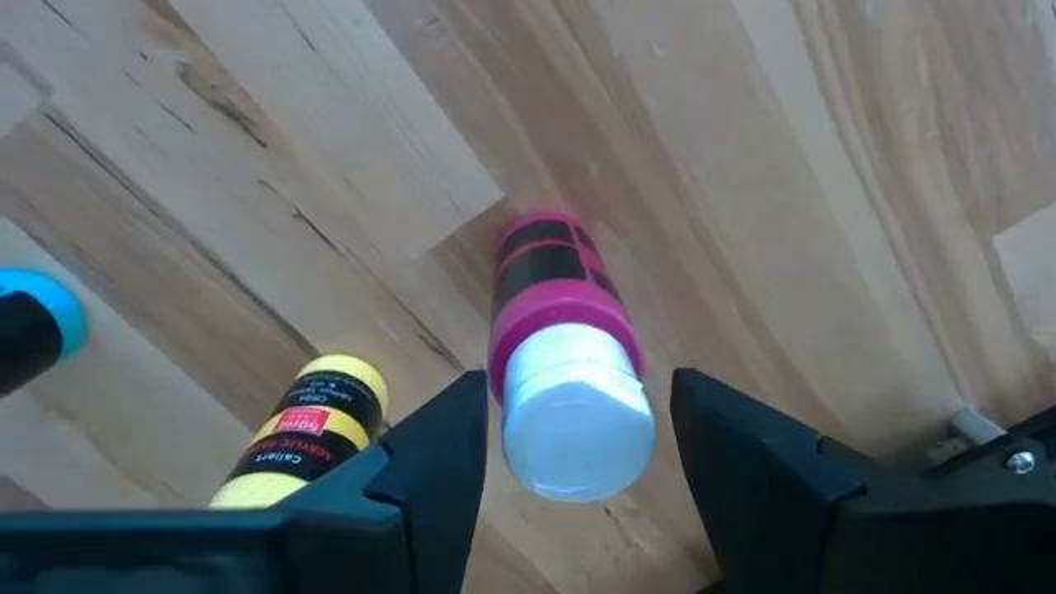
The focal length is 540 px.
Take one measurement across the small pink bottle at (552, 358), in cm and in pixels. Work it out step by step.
Actual span ≈ 3.0 cm
Edges: (490, 370), (638, 343)
Span in the image = √((638 - 490)² + (370 - 343)²) = 150 px
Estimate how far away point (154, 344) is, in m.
0.187
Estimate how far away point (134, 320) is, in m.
0.183
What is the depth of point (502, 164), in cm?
17.1
